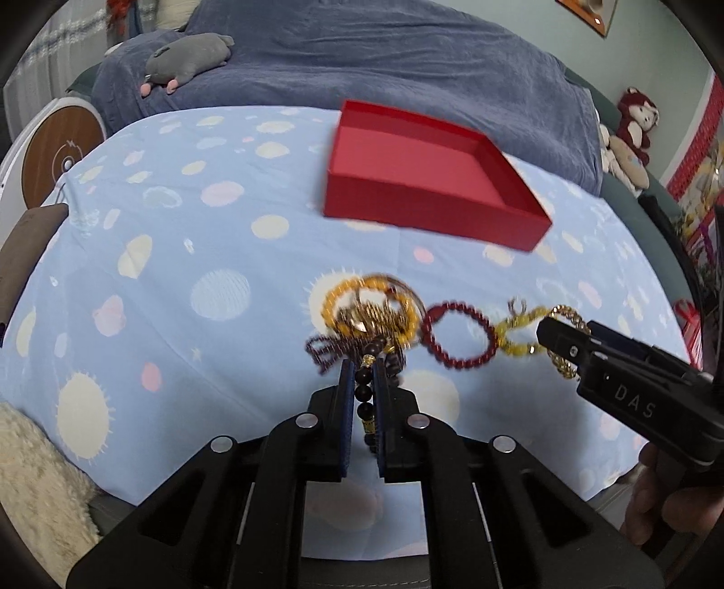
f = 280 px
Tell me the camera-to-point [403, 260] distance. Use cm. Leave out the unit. 23.3
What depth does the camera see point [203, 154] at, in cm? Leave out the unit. 29.0
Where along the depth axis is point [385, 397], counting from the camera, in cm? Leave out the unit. 8.7
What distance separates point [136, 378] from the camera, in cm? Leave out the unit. 13.3
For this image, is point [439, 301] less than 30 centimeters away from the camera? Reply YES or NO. YES
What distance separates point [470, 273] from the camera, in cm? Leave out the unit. 23.9
